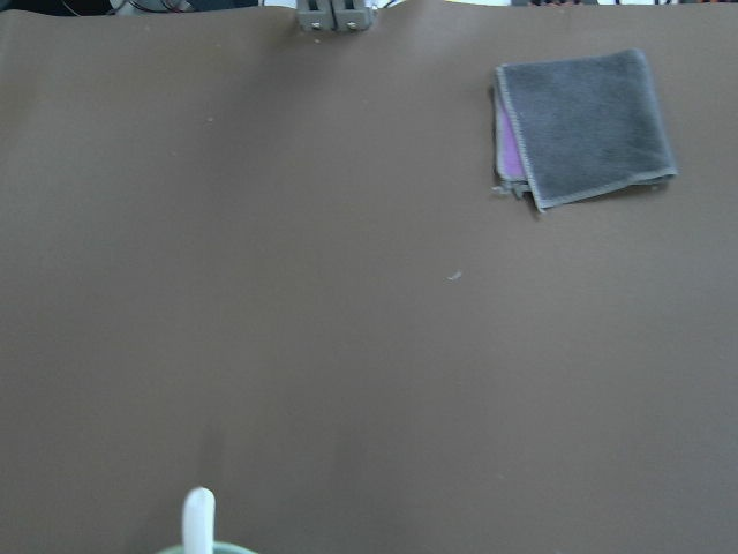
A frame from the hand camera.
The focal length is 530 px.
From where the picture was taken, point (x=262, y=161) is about 18.1 in away.
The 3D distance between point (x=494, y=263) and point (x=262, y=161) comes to 8.4 in.
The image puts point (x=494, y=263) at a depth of 15.8 in.
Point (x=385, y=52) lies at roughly 18.9 in from the camera.
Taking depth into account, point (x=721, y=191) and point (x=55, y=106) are 22.9 in apart.
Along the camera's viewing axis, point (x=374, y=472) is 14.3 in out.
